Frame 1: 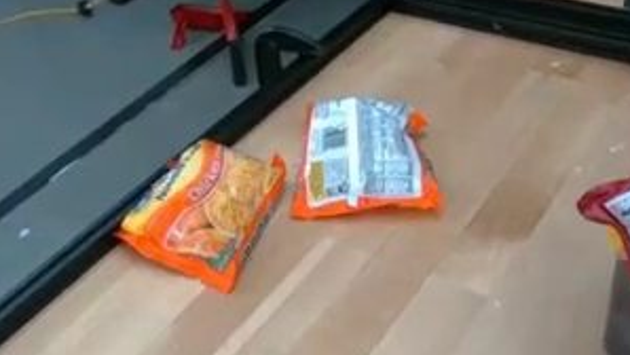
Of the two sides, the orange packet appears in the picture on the left.
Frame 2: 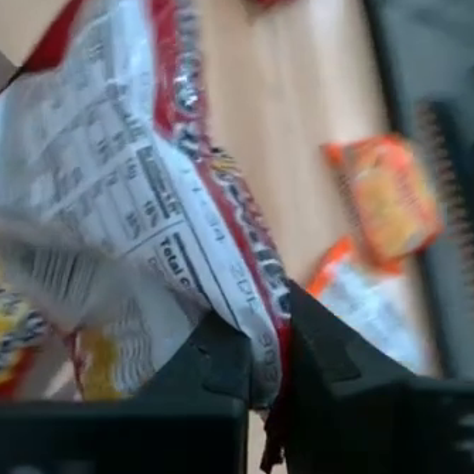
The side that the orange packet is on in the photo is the right.
